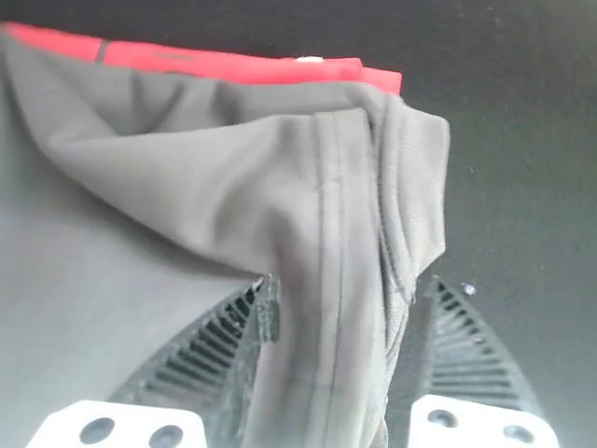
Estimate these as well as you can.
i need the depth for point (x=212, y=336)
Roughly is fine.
About 10 cm.
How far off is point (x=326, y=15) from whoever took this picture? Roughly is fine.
25 cm from the camera.
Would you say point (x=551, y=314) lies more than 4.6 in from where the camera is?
Yes
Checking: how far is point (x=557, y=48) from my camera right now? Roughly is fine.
I'd say 31 cm.
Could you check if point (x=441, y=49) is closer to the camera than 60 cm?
Yes
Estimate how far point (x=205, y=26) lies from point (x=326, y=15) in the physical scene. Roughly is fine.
It's about 7 cm.
